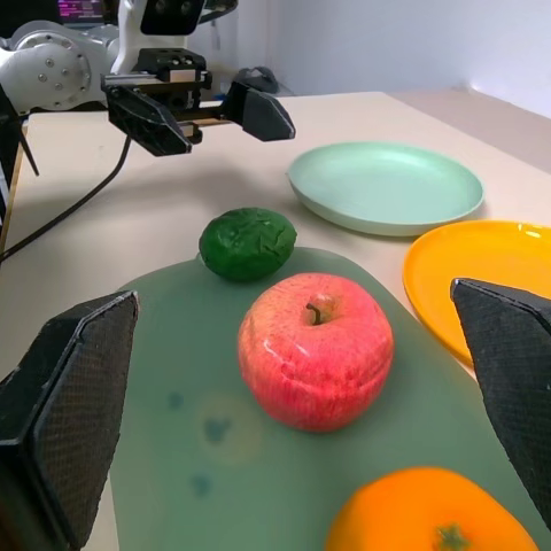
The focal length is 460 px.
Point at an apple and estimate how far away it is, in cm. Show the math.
Location: (317, 344)
Opposite edges: (273, 286), (359, 415)
Span in the image = √((359 − 273)² + (415 − 286)²) = 155 px
Physical span ≈ 7.5 cm
Distance from the camera = focal length × physical span ÷ span in the image = 460 × 7.5 ÷ 155 = 22.3 cm
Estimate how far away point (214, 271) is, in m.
0.330
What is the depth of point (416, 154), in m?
0.526
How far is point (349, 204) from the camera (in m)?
0.453
